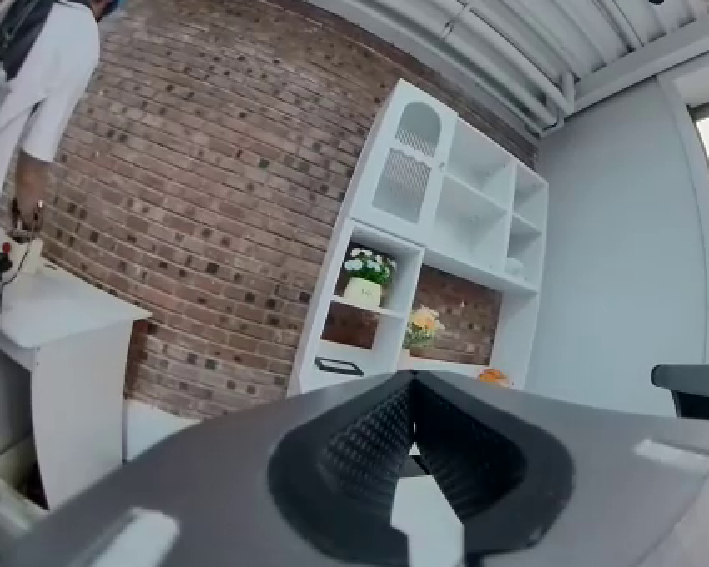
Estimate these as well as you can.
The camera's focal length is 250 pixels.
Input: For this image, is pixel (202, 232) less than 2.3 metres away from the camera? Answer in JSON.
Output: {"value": true}
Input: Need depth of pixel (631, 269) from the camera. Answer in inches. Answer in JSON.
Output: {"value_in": 33.2}
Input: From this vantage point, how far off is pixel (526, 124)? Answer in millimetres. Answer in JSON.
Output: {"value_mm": 1465}
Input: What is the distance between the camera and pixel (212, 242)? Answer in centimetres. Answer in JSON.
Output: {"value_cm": 97.0}
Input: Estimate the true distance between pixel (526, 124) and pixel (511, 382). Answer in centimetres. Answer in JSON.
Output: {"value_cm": 194.0}
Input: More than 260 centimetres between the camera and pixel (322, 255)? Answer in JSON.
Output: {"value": false}
